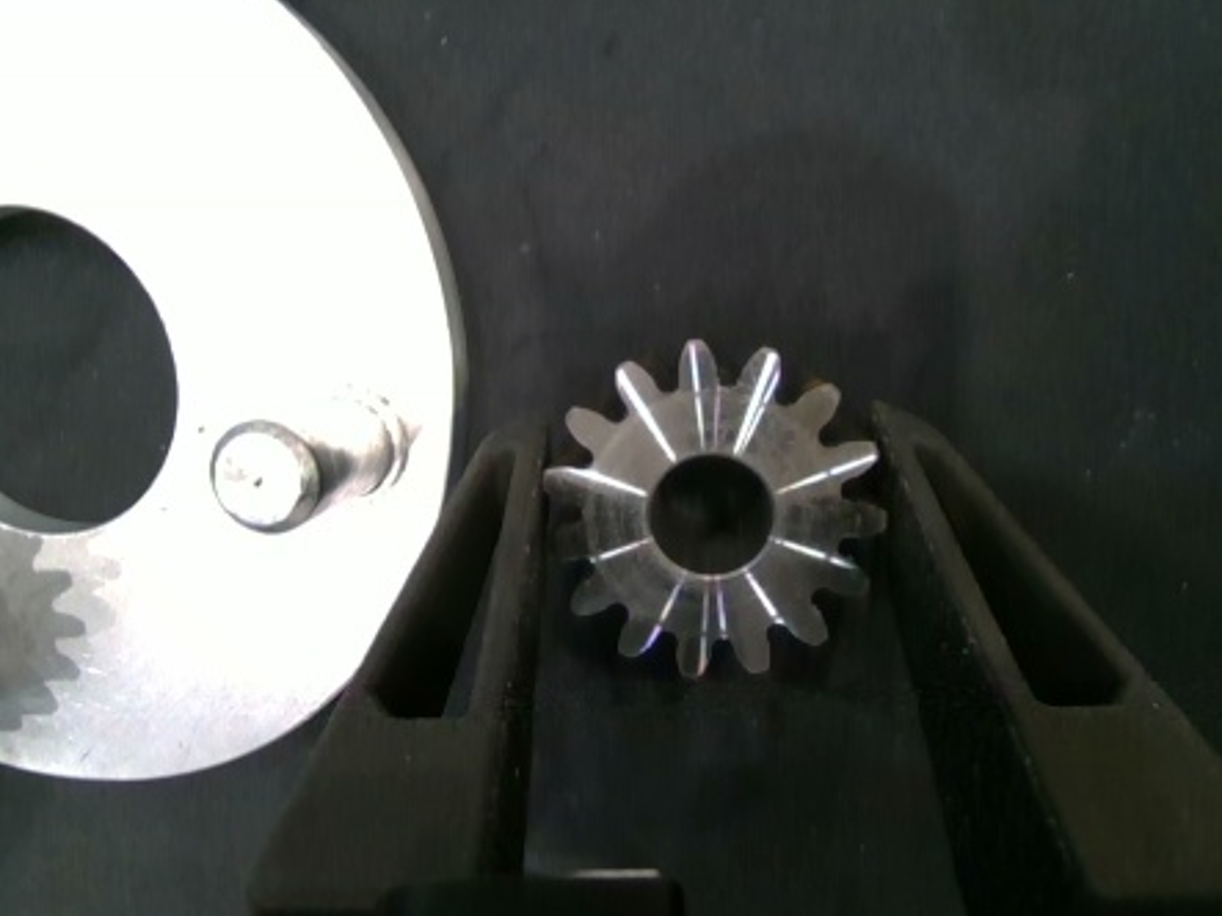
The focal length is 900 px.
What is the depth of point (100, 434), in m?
0.15
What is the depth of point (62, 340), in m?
0.14
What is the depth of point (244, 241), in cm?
12.9
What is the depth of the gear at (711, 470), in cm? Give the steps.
True size ≈ 4.1 cm
Edge pixels: (695, 340), (734, 649)
Apparent size = √((734 − 695)² + (649 − 340)²) = 311 px
Distance from the camera = focal length × true size ÷ apparent size = 900 × 4.1 ÷ 311 = 11.9 cm
